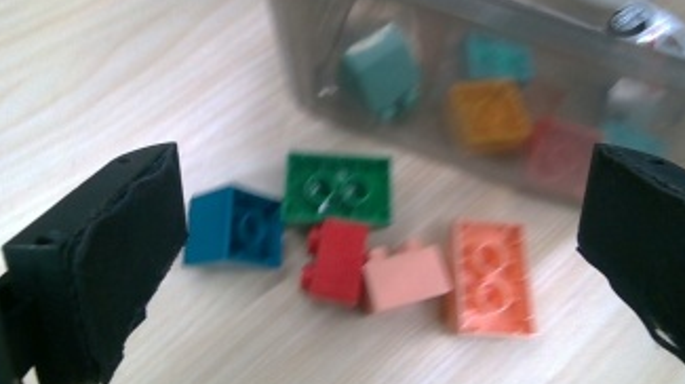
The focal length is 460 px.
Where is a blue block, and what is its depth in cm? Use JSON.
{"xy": [232, 216], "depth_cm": 19.8}
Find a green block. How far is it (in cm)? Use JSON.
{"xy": [338, 184], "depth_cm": 21.0}
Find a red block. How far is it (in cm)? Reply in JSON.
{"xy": [336, 241], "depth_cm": 18.7}
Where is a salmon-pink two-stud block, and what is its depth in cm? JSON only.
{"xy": [407, 279], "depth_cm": 18.4}
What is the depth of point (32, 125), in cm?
23.1
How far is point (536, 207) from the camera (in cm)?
23.4
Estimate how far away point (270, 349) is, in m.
0.198
